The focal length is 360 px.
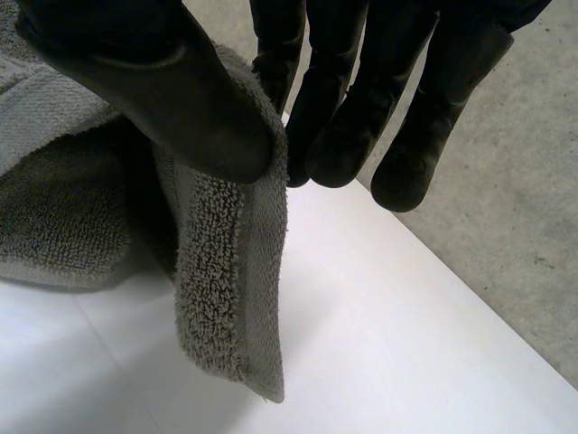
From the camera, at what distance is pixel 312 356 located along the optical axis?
323 mm

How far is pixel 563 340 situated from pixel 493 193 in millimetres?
246

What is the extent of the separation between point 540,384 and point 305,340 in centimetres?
39.3

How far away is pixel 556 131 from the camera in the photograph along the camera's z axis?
502 millimetres

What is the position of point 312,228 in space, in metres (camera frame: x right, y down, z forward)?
(0.035, 0.019, 0.473)

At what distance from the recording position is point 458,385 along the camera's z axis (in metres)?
0.400

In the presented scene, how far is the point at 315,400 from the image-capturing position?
29.0 centimetres

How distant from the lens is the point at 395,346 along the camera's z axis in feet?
1.292

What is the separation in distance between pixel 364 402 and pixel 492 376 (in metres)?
0.239

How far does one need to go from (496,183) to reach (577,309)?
0.219m

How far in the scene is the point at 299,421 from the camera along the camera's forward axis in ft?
0.878

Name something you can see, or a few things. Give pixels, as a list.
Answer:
- towel [222,299]

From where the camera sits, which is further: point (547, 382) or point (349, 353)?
point (547, 382)

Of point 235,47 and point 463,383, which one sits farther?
point 235,47

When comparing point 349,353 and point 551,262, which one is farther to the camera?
point 551,262

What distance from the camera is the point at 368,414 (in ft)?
1.008

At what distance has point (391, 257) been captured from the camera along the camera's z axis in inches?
20.84

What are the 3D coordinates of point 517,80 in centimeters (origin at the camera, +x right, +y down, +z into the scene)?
(34.1, -19.5, 51.7)
